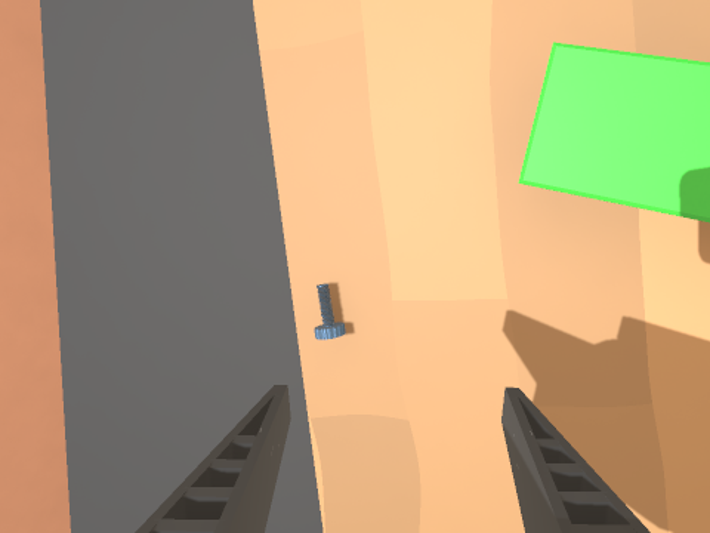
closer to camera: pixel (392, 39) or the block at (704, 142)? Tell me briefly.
The block at (704, 142).

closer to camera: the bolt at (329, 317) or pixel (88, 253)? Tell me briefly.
The bolt at (329, 317).

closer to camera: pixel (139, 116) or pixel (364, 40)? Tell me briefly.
Pixel (364, 40).

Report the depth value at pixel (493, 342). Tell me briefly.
It's 22.1 centimetres away.

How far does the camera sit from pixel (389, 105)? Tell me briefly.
Depth: 22.5 centimetres.

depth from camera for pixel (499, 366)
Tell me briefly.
Somewhere near 22.2 centimetres.

